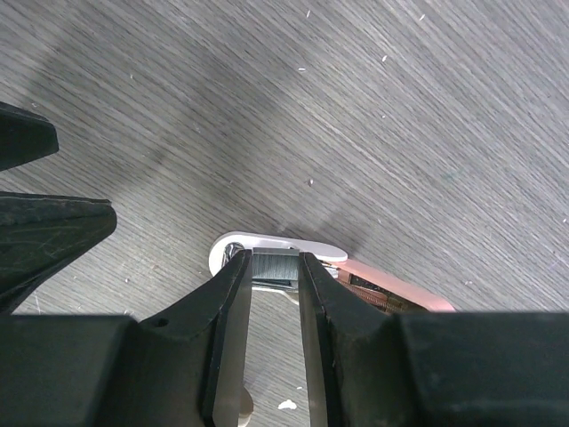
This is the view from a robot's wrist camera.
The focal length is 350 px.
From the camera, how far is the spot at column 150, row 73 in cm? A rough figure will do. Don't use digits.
Fifteen centimetres
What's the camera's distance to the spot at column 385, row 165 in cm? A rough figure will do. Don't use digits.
Eighteen centimetres
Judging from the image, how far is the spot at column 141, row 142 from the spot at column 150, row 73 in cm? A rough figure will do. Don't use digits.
Three centimetres
